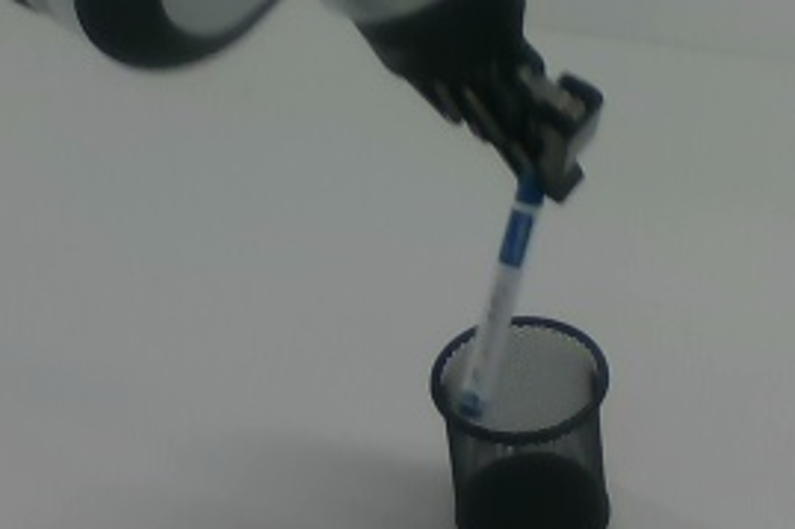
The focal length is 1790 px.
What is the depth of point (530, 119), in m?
0.84
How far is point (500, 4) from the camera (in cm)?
78.0
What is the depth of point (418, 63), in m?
0.78
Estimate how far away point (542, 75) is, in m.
0.81
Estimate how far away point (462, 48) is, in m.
0.78
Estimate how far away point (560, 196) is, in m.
0.89
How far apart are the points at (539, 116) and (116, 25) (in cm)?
26.2
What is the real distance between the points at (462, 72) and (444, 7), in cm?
3.9
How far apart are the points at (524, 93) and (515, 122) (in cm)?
4.7
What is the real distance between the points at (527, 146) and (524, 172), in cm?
5.4
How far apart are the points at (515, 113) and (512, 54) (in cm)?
4.1
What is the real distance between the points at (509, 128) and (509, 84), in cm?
4.3
